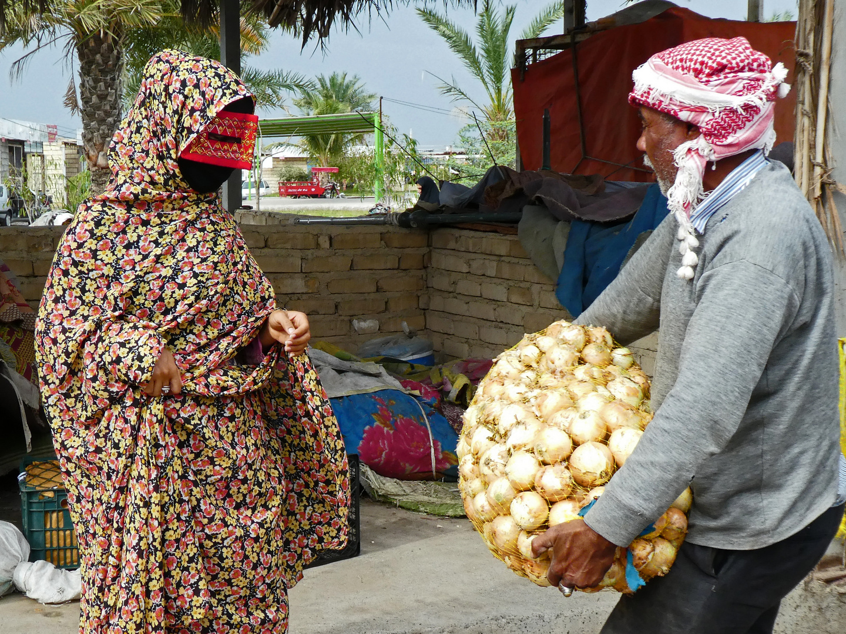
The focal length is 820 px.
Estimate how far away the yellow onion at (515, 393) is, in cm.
176.0
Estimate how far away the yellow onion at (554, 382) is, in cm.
176.0
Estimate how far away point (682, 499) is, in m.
1.539
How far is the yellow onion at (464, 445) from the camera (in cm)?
181.5
